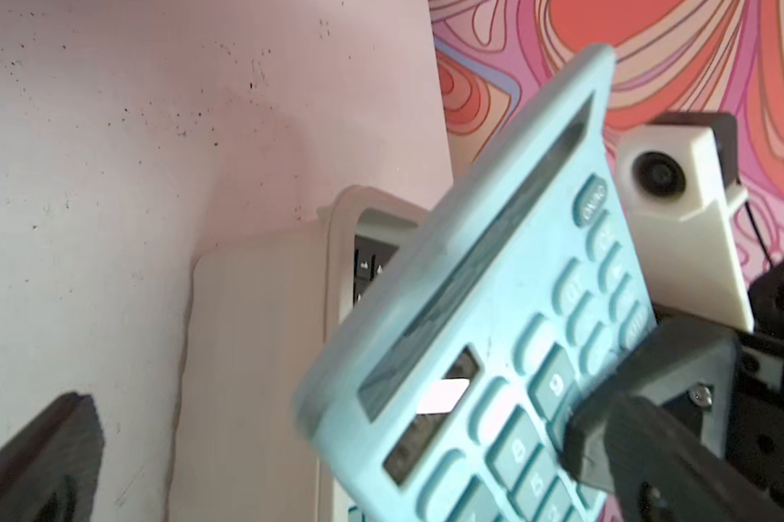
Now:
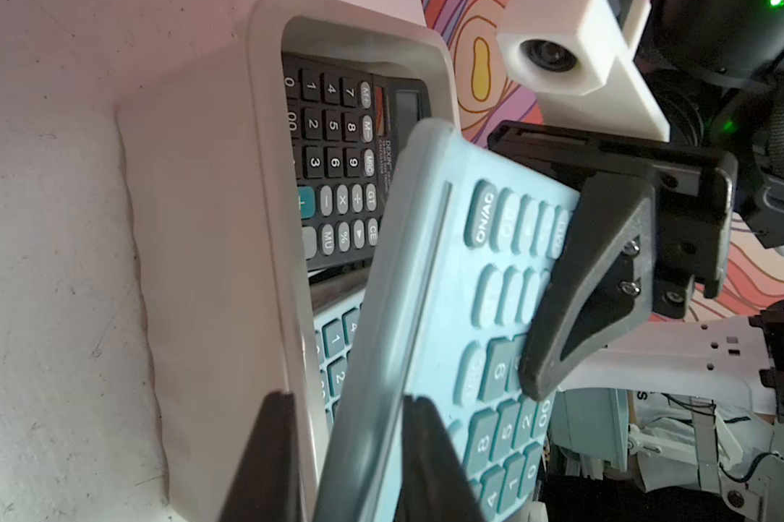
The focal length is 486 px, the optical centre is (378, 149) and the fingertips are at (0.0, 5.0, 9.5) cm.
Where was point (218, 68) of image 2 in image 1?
[298, 241]
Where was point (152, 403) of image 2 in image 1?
out of view
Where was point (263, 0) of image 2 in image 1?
[345, 192]
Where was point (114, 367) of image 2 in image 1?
out of view
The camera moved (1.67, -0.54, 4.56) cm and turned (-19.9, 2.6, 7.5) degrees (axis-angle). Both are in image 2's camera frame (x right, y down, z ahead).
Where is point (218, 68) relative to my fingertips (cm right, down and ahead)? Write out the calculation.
Same point in image 1: (298, 241)
Lens distortion: small
With the camera's turn undone = (298, 241) rotated by (19.9, -2.6, -7.5) degrees = (277, 82)
Disparity in x = 277 - 218 = 59 px
Pixels from centre = 277 - 378 = -101 px
Depth = (focal length * move right - pixels from centre * move ahead) / disparity = (486 * 1.67 - (-101) * 4.56) / 59 = (811.62 - (-460.56)) / 59 = 1272.18 / 59 = 21.6 cm
Right of the camera: about -7.1 cm
Down from the camera: about -3.4 cm
From the fingertips = (right, down, depth) - fingertips = (-7.1, -3.4, 21.6) - (0.0, 5.0, 9.5) = (-7.1, -8.4, 12.1) cm
Would the fingertips close on that exact spot? no
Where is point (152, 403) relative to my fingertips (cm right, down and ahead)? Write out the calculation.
Same point in image 1: out of view, so can't triangulate
Depth by eye: about 29.3 cm
Right of the camera: about -13.7 cm
Down from the camera: about 14.3 cm
From the fingertips = (right, down, depth) - fingertips = (-13.7, 14.3, 29.3) - (0.0, 5.0, 9.5) = (-13.7, 9.3, 19.8) cm
Would the fingertips close on that exact spot? no
